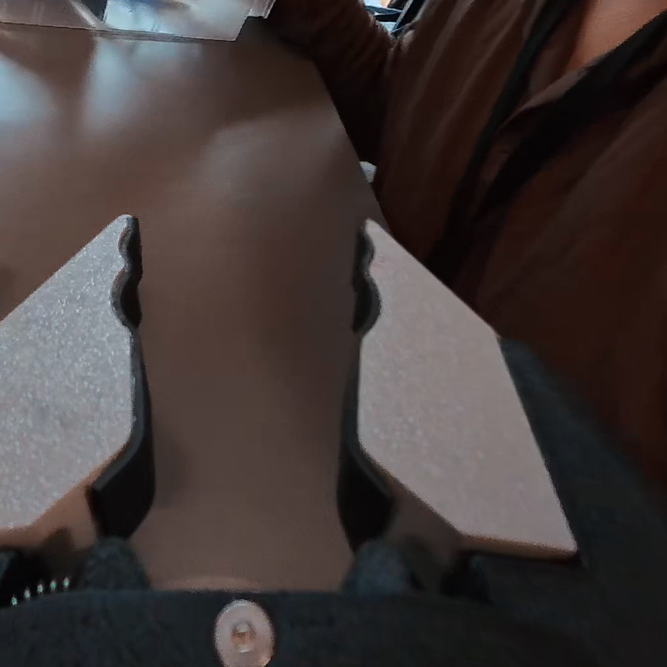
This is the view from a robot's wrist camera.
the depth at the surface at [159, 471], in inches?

about 6.9 inches

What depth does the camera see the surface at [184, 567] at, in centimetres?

about 16.2 centimetres

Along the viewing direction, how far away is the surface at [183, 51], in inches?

about 14.5 inches

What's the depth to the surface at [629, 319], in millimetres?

about 285 millimetres

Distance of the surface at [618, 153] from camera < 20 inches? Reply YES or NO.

YES

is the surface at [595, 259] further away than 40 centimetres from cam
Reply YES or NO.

NO

